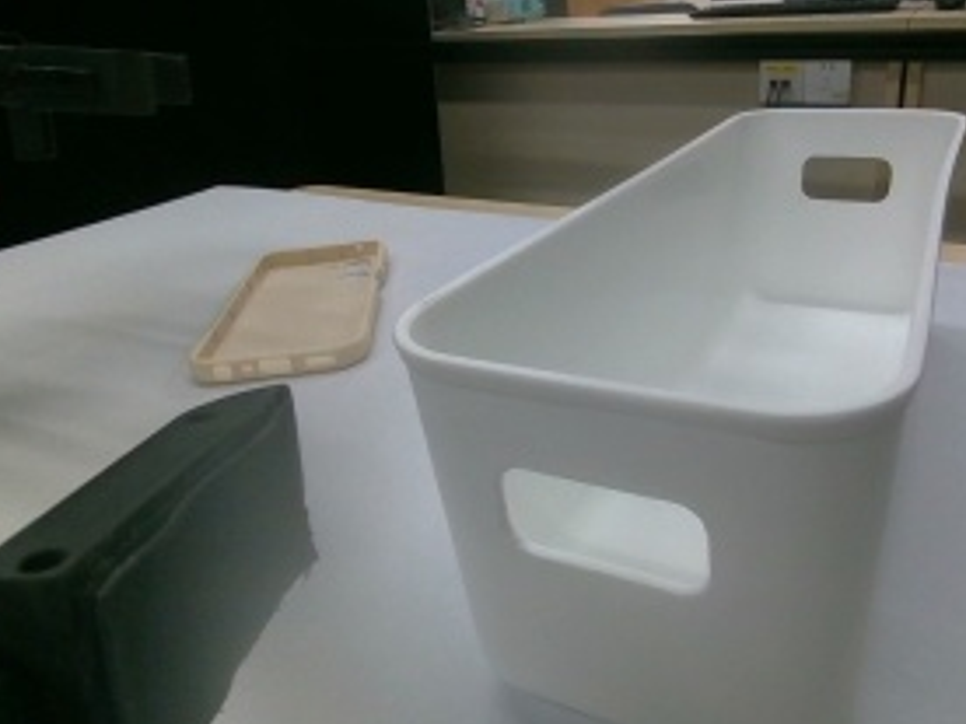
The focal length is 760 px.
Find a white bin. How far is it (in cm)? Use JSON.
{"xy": [666, 365], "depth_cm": 29.9}
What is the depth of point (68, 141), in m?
1.353
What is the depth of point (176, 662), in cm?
6.5
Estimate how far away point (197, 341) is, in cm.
39.7
